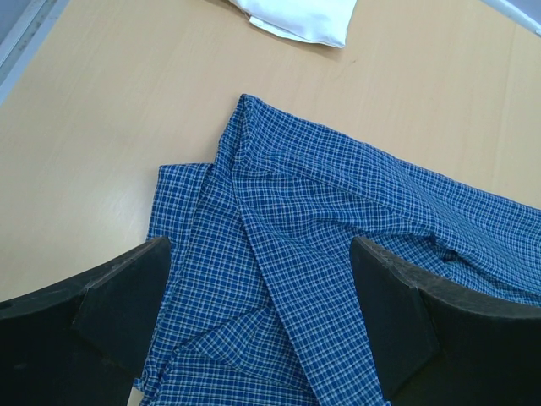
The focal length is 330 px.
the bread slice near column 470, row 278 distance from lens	Not in this picture
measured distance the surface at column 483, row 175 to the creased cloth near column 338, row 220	0.223 m
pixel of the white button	No white button in this image
